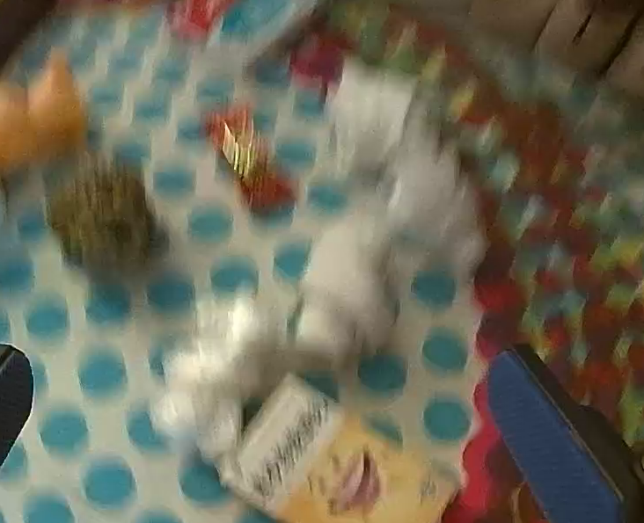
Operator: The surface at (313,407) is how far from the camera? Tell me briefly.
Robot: Roughly 8.4 in.
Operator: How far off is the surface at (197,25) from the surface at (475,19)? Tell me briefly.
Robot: Approximately 7.9 in.
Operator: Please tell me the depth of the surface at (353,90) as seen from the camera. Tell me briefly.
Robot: It's about 10.5 in away.
